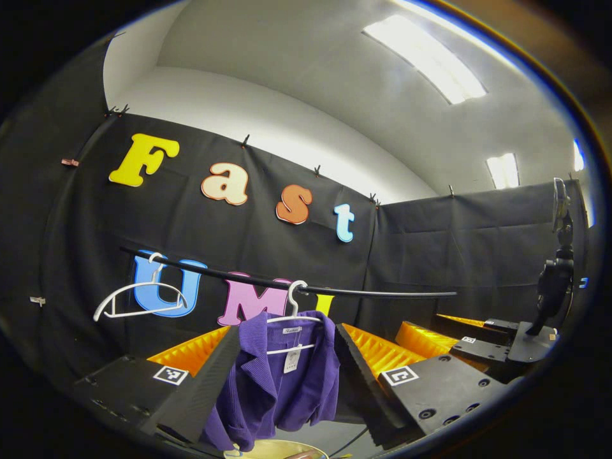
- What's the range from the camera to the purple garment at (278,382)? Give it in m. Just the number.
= 0.36
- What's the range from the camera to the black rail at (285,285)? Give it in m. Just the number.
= 0.41
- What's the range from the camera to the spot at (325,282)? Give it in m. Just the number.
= 1.00
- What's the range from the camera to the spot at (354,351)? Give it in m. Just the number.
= 0.10
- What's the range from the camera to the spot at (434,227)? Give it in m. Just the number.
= 0.96
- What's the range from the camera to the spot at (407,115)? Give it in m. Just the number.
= 1.64
